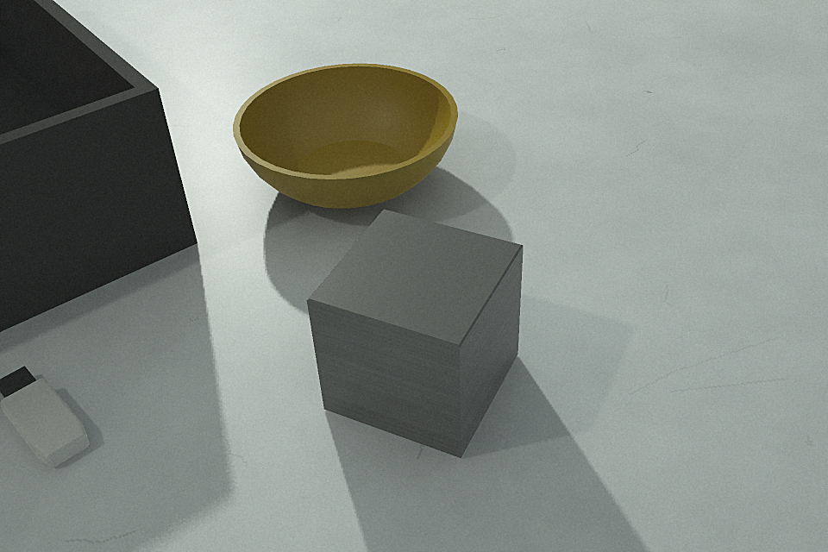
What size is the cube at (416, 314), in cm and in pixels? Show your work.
True span ≈ 7.2 cm
Endpoints: (376, 427), (448, 226)
Span in pixels = √((448 − 376)² + (427 − 226)²) = 214 px
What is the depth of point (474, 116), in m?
0.460
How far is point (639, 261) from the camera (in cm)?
36.5
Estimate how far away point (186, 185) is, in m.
0.422
